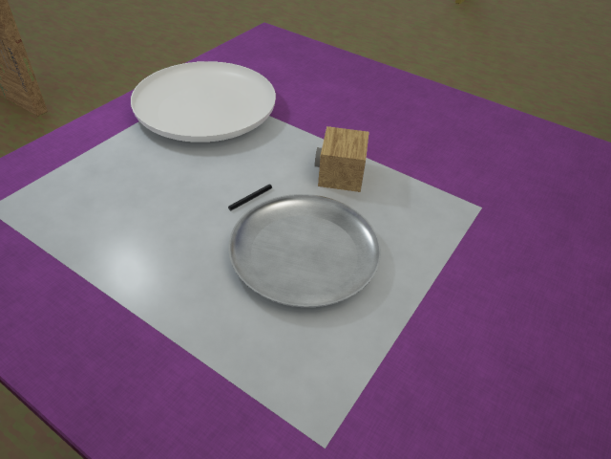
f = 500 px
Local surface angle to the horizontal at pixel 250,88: 22°
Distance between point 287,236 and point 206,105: 35.4 cm
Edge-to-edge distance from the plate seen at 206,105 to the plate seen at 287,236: 15.6 cm
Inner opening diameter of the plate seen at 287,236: 19.2 cm
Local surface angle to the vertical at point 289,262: 90°
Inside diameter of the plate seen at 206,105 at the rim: 24.3 cm
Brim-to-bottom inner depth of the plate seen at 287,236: 1.5 cm
